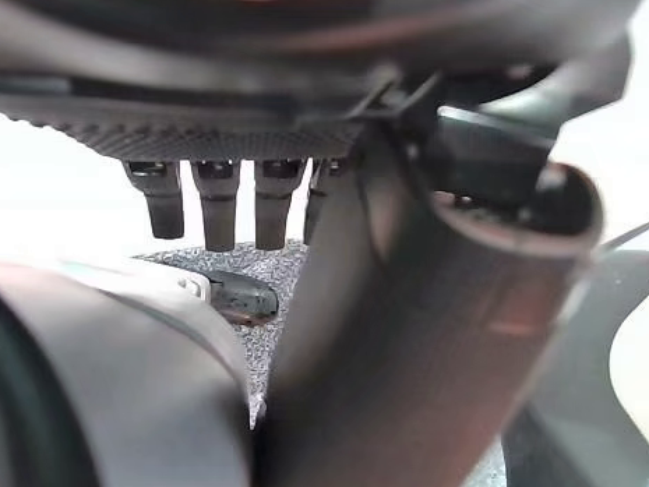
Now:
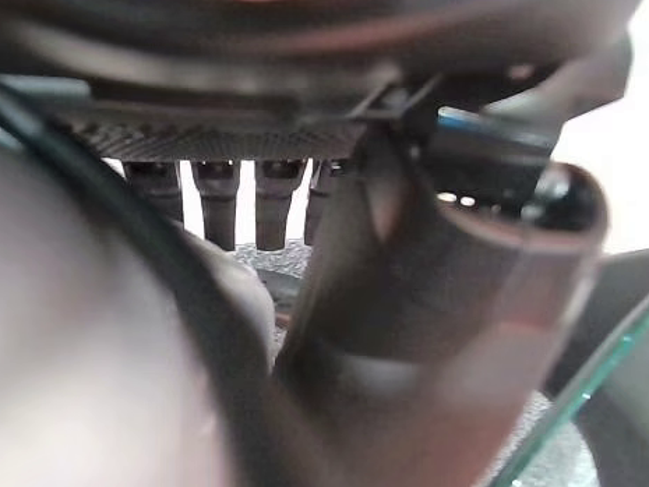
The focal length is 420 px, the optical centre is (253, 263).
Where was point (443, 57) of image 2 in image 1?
on the gripper
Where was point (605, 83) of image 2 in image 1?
on the gripper
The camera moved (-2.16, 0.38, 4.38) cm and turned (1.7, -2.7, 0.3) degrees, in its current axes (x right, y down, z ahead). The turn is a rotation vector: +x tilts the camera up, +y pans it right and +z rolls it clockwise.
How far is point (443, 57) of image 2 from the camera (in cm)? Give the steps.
Same point in image 1: it moves with the camera, so can't triangulate
Estimated depth ≈ 5.7 cm
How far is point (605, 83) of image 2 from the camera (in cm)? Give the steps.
Same point in image 1: it moves with the camera, so can't triangulate
Estimated depth ≈ 5.5 cm
